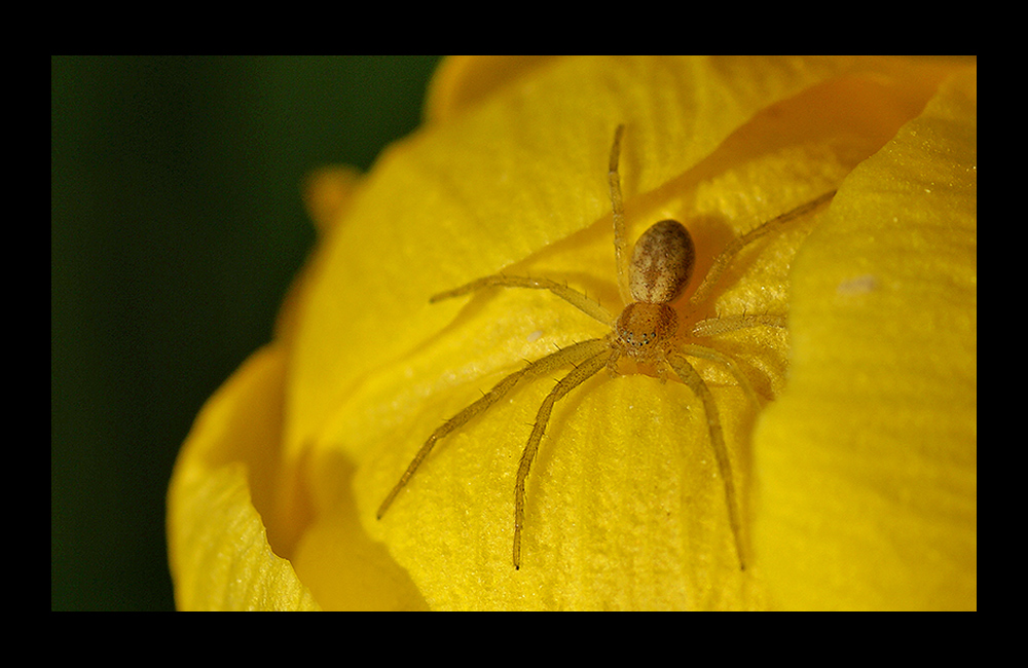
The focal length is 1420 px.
Looking at this picture, how long is the spider at (627, 337) in inches? Digits only. 0.7
Estimate how far from the lens the spider at (627, 337) is. Use inches. Digits only. 2.0
